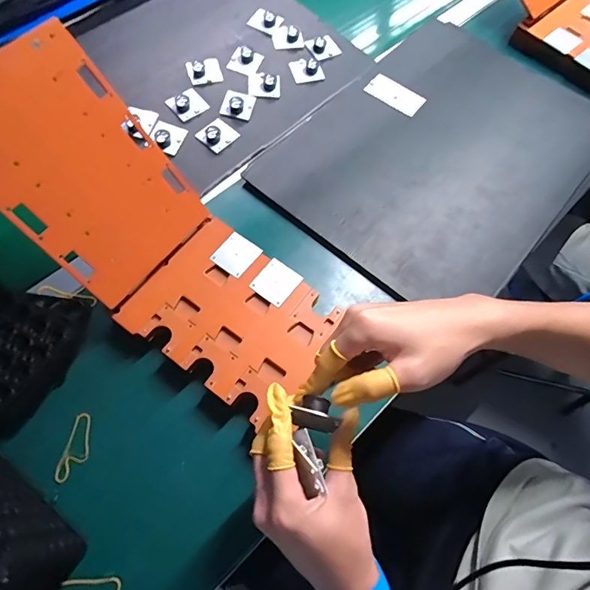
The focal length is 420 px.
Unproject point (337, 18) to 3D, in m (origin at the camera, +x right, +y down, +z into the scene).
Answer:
(0.142, -0.926, 1.407)

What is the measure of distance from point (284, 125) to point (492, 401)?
86.4 centimetres

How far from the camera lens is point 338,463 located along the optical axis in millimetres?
316

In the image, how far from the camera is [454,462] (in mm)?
534

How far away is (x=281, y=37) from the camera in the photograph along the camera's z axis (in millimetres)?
679

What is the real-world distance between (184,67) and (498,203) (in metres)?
0.50

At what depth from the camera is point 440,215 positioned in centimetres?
57.1

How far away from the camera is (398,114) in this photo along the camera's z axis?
63.8 centimetres

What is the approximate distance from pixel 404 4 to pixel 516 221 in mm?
1149

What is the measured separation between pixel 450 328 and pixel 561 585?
26.8 centimetres

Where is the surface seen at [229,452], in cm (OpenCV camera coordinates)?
(-7.0, 16.8, 44.9)

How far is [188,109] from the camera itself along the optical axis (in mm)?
608

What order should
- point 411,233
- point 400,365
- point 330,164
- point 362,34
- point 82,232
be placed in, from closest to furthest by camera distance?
point 400,365 < point 82,232 < point 411,233 < point 330,164 < point 362,34

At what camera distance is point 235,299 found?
1.580 feet

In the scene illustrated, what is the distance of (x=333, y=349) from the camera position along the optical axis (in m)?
0.31

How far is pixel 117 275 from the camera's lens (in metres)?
0.45

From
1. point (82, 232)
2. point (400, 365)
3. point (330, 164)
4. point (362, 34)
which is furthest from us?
point (362, 34)

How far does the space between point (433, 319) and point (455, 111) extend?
1.482 feet

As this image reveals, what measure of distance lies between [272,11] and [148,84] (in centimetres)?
24.5

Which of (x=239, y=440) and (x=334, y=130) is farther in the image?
(x=334, y=130)

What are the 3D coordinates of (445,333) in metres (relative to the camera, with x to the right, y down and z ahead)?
(0.110, 0.028, 0.307)

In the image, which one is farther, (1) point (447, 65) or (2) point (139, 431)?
(1) point (447, 65)
